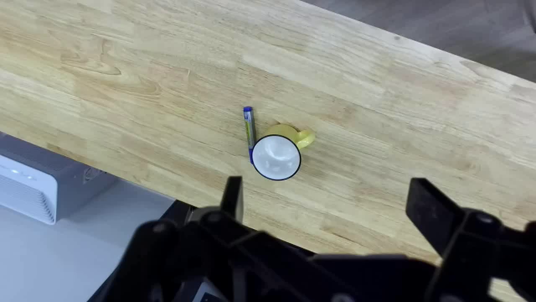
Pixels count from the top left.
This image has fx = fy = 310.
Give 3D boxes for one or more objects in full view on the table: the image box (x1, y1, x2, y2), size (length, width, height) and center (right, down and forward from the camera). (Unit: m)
1. yellow enamel mug: [252, 124, 315, 180], [0.105, 0.094, 0.090], [0.027, -0.008, 0.616] m

